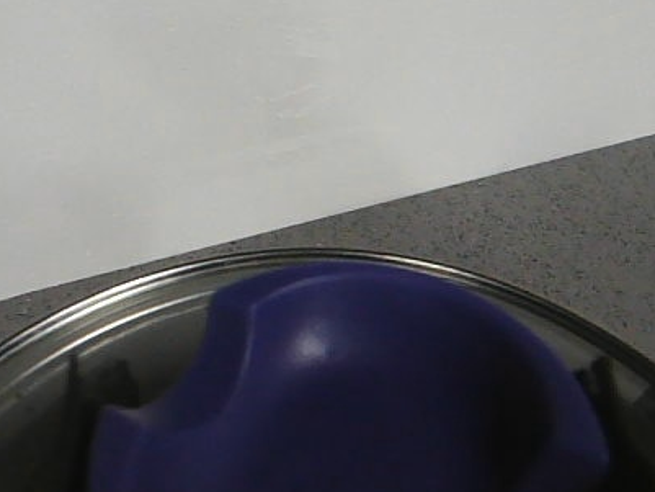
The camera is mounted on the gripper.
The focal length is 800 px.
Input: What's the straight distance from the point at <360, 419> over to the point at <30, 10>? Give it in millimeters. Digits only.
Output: 258
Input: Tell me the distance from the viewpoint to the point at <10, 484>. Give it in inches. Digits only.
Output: 3.3
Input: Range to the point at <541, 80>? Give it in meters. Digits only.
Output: 0.452
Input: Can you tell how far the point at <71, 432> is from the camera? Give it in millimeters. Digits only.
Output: 96
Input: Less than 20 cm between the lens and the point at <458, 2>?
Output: No.
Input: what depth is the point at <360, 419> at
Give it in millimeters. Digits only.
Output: 112
